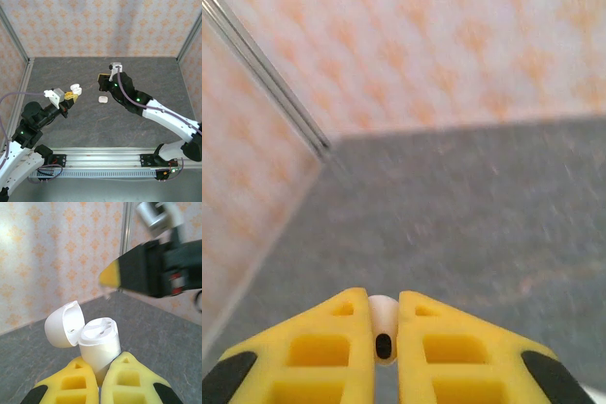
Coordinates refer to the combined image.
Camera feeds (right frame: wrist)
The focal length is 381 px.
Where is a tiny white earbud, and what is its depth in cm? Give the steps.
Position in the image: (381, 312)
Edge pixels: (383, 295), (391, 361)
Size in the image = √((391 - 383)² + (361 - 295)²) = 66 px
Actual size ≈ 1.5 cm
Depth = focal length × actual size / size in the image = 381 × 1.5 / 66 = 8.7 cm
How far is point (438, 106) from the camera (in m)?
0.675
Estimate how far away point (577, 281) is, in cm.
40.3
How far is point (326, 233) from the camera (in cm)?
64.4
